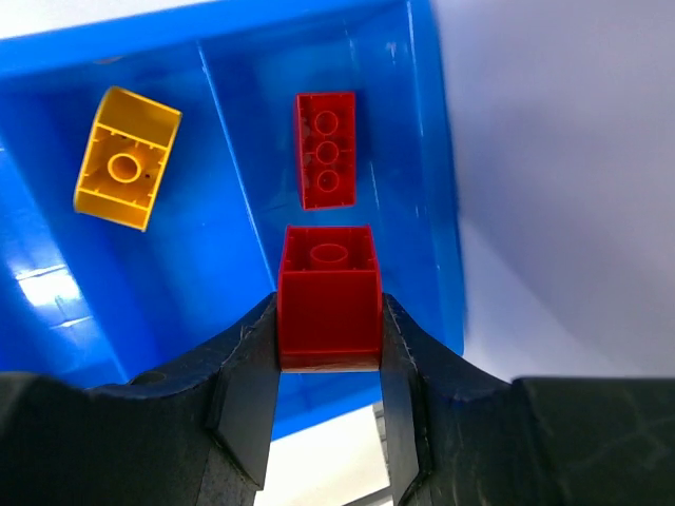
Q1. the depth at the surface at (5, 240) in inches?
A1. 8.7 inches

Q2. Tell me how far into the scene the surface at (16, 122) sits, measured from the camera. Use inches.
A2. 6.6 inches

Q3. Distance of the surface at (1, 313) from the lens in inches?
A3. 9.1 inches

Q4. Guess how far the surface at (323, 482) is from the lens. Use inches.
A4. 14.0 inches

Q5. What distance is the surface at (537, 367) from the camera at in inches?
A5. 7.4 inches

